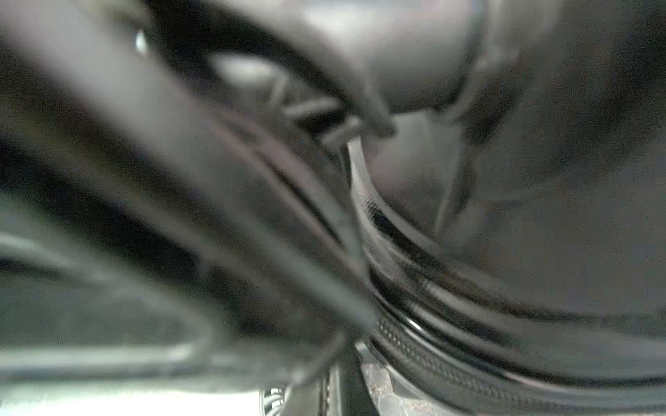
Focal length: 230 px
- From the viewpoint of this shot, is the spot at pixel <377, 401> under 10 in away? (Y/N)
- Y
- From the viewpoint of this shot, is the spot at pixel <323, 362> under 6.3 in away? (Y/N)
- Y
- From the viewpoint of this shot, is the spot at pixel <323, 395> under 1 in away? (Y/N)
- N
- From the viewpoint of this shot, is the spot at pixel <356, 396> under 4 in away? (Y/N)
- Y
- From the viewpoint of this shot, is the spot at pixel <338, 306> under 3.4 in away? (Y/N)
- Y
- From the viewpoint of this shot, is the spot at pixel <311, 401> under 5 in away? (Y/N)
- Y
